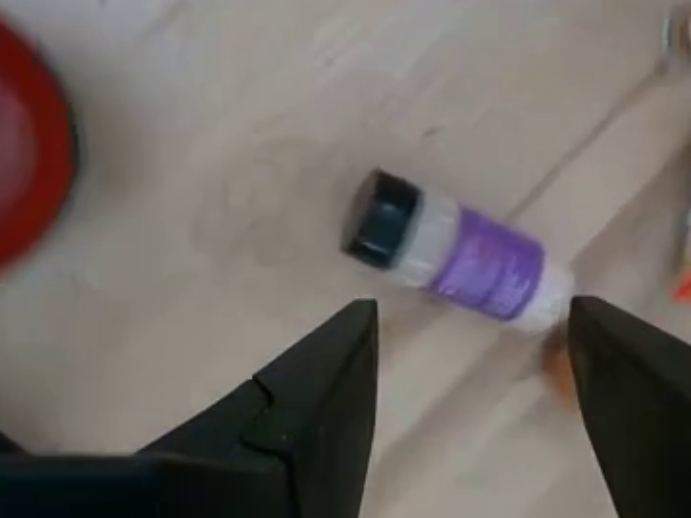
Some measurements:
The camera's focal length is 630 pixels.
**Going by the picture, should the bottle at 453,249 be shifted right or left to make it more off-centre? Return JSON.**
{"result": "right"}

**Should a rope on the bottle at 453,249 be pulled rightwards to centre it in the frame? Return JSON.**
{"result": "no"}

